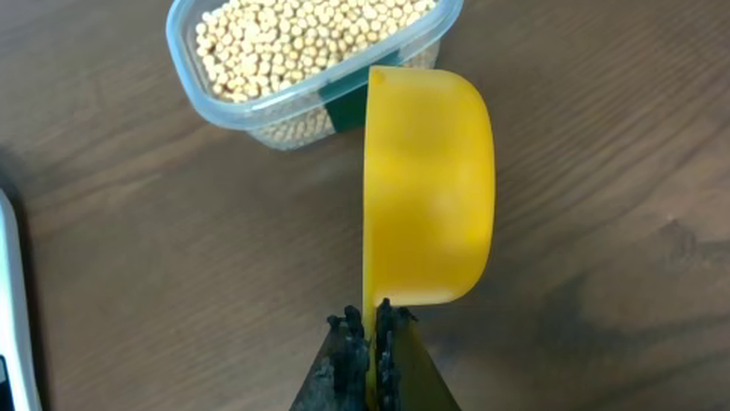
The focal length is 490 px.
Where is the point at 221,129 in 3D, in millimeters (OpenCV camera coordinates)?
(-98, -52, 330)

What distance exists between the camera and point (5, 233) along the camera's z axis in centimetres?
30.3

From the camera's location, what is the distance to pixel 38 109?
0.371 meters

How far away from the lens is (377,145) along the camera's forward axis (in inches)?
4.09

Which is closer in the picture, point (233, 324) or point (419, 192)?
point (419, 192)

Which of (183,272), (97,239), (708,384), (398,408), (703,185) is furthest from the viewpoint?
(97,239)

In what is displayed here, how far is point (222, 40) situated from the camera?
28.8cm

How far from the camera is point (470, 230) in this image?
104 mm

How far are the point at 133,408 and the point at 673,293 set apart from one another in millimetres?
285

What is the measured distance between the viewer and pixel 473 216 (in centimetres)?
10.4

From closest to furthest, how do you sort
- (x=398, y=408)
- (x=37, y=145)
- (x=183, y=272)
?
1. (x=398, y=408)
2. (x=183, y=272)
3. (x=37, y=145)

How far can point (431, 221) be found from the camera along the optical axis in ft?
0.336

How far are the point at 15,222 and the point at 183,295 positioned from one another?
134 millimetres

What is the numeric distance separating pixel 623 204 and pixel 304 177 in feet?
0.593

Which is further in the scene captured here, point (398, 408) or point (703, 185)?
point (703, 185)

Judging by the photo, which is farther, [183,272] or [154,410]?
[183,272]

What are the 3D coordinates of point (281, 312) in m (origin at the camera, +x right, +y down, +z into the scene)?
(-0.046, 0.059, 0.273)

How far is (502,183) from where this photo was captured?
0.279 metres

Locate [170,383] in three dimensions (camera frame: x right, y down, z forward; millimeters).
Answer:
(-106, 97, 269)

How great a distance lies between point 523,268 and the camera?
10.21 inches

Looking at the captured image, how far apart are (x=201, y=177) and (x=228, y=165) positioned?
0.019 meters

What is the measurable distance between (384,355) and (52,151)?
362 millimetres

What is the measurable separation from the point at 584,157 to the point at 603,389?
0.121 m
